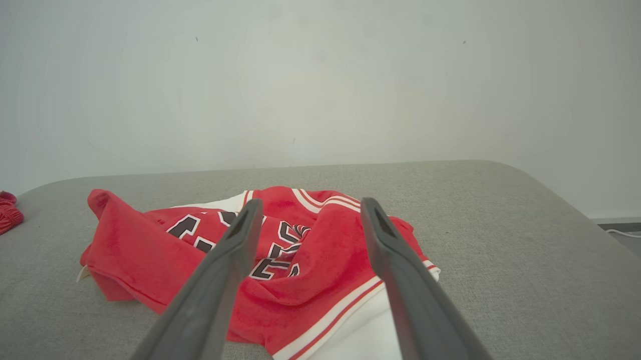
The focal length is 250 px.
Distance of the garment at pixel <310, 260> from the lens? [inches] 8.8 inches
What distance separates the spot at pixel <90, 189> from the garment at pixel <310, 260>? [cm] 47.7 centimeters
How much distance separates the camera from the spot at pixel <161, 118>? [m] 0.607 meters
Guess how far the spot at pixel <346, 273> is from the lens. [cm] 22.4 centimeters
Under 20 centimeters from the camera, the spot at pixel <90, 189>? nope
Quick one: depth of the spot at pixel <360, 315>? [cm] 19.9 centimeters
